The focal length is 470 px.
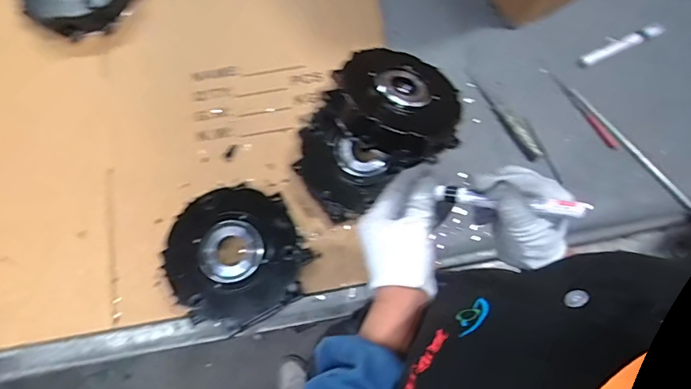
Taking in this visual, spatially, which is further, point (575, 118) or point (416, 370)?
point (575, 118)

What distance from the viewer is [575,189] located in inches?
26.80

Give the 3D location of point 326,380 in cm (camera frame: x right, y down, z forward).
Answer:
(-1.5, 14.6, 36.5)

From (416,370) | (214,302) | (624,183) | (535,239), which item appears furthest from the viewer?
(624,183)

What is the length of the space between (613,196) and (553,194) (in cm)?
34.1

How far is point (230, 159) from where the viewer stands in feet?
2.22

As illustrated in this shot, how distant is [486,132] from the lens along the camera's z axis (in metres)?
0.69

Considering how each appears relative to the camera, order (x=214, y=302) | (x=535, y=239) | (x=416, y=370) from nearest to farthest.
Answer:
1. (x=416, y=370)
2. (x=535, y=239)
3. (x=214, y=302)

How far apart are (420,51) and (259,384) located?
1.02 meters

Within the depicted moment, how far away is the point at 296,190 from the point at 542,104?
39.7 cm

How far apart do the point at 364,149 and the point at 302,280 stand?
0.19m

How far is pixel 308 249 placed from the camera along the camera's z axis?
633 millimetres

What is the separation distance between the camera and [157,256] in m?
0.63

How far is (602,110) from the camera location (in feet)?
2.35

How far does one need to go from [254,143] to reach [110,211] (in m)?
0.22

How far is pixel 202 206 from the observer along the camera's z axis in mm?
601

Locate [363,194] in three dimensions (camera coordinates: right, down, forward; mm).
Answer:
(23, -1, 608)

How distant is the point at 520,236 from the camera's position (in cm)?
39.9

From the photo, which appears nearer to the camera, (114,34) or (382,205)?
(382,205)

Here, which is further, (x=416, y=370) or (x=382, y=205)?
(x=382, y=205)

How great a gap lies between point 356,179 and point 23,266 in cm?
46.9

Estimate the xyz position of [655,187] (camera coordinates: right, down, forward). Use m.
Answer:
(0.445, -0.010, 0.673)

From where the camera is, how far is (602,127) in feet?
2.31
